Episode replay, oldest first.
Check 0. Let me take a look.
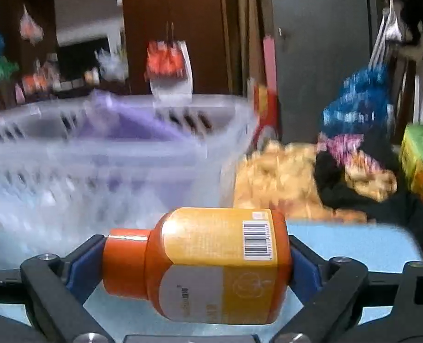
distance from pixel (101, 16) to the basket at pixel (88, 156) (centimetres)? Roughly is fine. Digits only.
317
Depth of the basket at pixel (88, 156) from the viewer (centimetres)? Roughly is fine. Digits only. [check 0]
21
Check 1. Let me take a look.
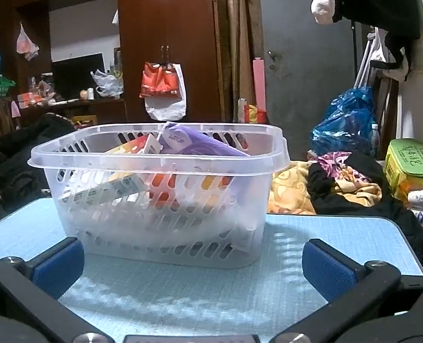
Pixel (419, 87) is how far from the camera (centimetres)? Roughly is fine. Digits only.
121
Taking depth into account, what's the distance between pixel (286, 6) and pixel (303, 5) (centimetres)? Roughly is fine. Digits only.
14
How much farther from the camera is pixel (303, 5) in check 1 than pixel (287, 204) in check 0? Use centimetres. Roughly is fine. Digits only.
151
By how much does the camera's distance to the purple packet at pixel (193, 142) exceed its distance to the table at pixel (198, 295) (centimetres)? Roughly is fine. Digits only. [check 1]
7
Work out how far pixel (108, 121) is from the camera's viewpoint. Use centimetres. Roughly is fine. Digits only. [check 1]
275
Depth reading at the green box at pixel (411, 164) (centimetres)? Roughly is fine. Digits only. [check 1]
107
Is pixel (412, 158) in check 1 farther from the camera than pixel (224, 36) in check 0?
No
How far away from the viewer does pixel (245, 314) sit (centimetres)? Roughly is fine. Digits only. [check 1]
29
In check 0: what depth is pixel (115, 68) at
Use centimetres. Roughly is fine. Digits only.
261
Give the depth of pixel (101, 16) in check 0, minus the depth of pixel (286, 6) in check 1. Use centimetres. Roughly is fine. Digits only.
43
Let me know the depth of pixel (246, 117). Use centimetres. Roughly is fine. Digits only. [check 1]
267
